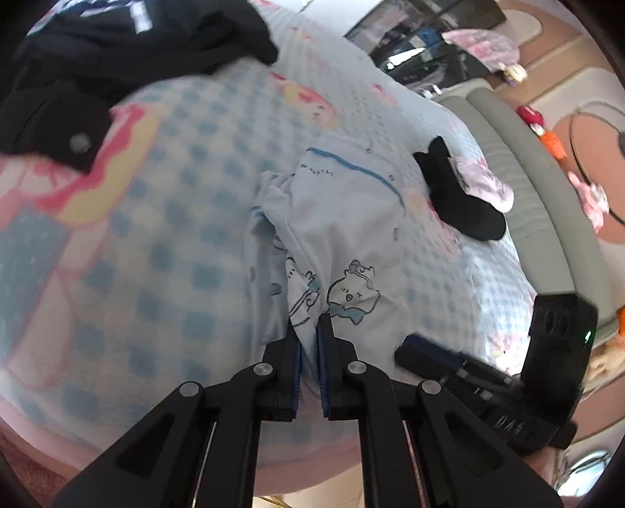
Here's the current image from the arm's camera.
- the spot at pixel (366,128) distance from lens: 0.40 m
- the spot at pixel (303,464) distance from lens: 0.11 m
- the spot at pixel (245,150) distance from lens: 0.18 m
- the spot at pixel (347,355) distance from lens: 0.09 m
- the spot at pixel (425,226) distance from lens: 0.36 m
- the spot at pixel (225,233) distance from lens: 0.14 m
